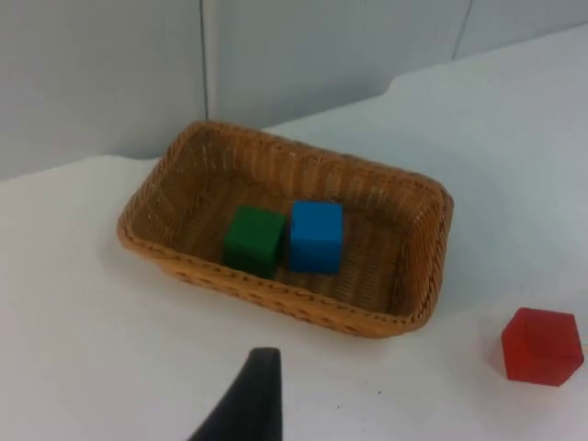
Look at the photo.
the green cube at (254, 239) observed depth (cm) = 52
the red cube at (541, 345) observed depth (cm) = 49
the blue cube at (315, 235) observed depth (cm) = 53
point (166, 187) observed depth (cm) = 56
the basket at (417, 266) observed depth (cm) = 54
